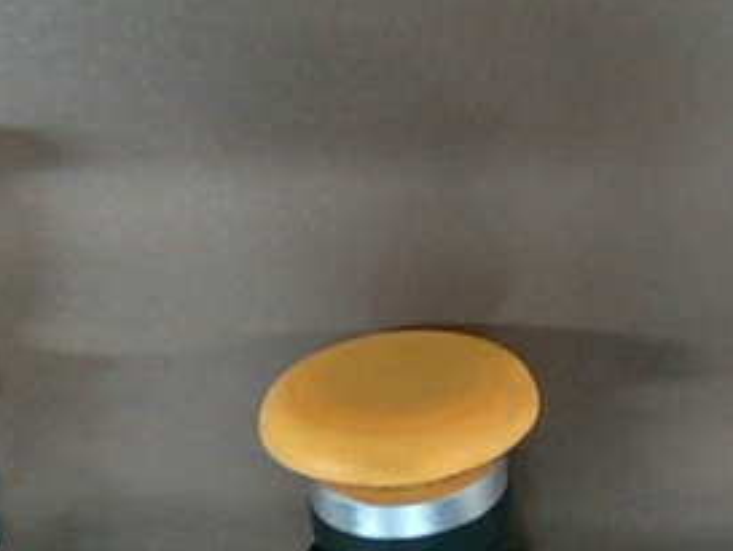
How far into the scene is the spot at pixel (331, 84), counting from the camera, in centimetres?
15.8 cm
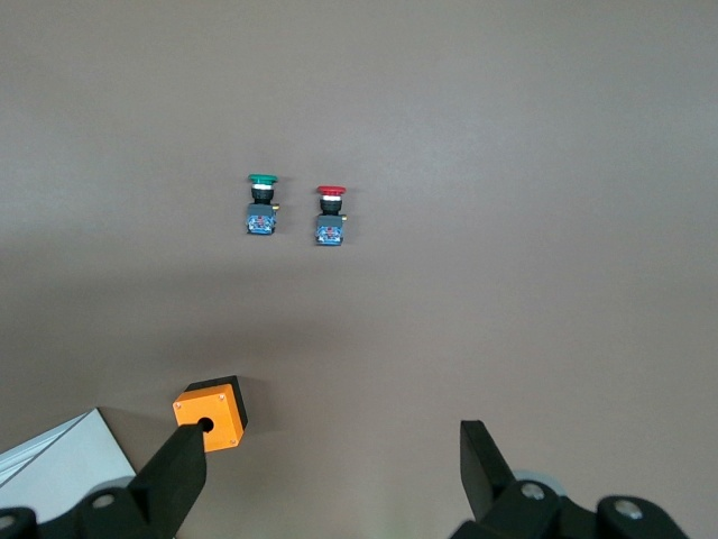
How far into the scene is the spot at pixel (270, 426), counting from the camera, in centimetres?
65.0 cm
